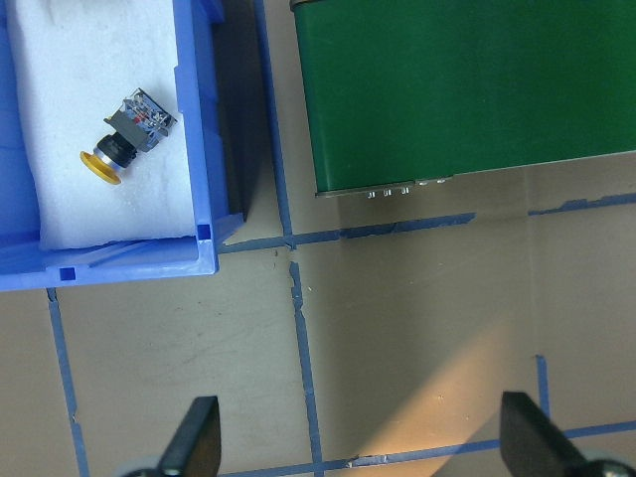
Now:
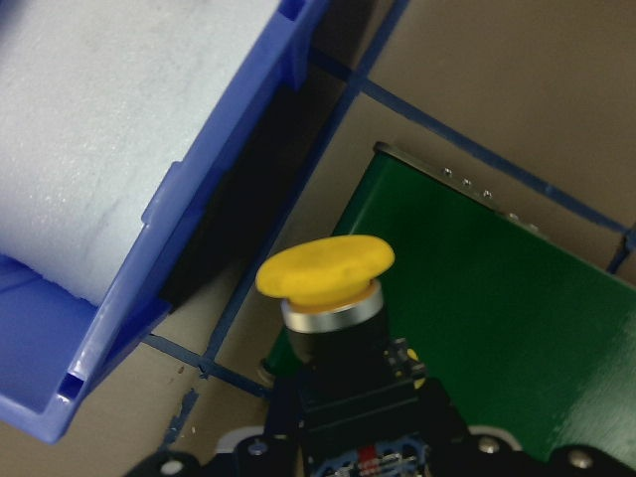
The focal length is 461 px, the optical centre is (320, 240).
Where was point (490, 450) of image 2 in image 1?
on the gripper
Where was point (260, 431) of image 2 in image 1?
on the gripper
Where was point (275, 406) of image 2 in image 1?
on the gripper
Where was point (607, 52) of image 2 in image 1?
out of view
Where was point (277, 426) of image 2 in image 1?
on the gripper
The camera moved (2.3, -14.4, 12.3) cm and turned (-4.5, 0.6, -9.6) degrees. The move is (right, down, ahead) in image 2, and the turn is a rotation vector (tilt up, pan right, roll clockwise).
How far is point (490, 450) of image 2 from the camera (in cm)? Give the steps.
Same point in image 1: it moves with the camera, so can't triangulate
Depth by eye: about 10.8 cm
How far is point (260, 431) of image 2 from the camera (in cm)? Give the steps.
Same point in image 1: it moves with the camera, so can't triangulate
Depth by eye: about 12.5 cm
